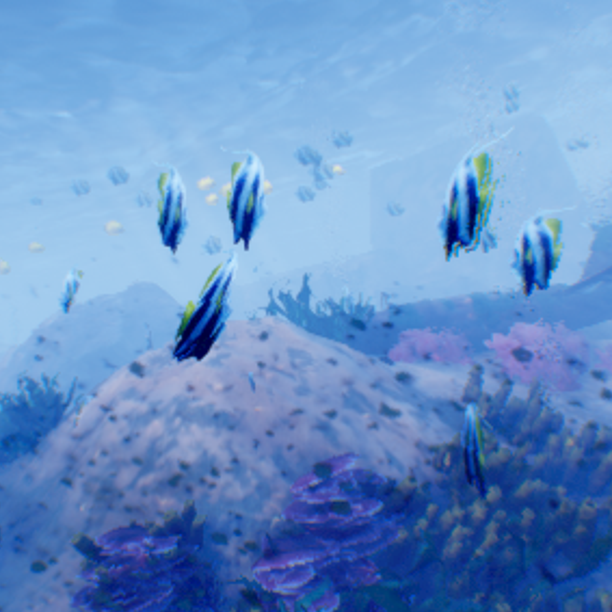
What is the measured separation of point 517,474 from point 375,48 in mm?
20783

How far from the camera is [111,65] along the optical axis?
21839mm

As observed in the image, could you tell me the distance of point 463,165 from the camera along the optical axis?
2.66 metres

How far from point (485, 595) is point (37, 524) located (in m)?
5.06

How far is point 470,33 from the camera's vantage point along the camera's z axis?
84.7ft

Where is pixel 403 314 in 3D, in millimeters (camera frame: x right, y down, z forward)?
(1872, 143, 14023)

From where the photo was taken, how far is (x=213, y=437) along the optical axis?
8.00 m

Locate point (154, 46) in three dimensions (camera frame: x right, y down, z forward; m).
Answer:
(-4.82, -8.17, 21.07)

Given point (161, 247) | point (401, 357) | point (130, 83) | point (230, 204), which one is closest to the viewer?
point (230, 204)

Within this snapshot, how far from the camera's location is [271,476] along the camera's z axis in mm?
7635

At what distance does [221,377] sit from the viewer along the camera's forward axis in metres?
8.77

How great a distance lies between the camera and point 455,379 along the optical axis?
11.8 meters

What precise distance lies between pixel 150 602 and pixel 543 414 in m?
5.65

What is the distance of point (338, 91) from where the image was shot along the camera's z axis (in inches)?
1163

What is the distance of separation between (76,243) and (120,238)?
377cm

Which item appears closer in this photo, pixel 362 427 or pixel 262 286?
pixel 362 427

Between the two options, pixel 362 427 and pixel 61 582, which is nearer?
pixel 61 582

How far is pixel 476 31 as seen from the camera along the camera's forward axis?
25.7 m

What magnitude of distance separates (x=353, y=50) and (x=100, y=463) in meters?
20.7

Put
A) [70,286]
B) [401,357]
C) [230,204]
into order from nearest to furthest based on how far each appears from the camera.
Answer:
[230,204]
[70,286]
[401,357]

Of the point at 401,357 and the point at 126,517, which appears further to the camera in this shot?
the point at 401,357

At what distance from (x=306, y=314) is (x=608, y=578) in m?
6.75

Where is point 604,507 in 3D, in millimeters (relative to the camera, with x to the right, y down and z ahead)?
(3360, 2276, 8329)
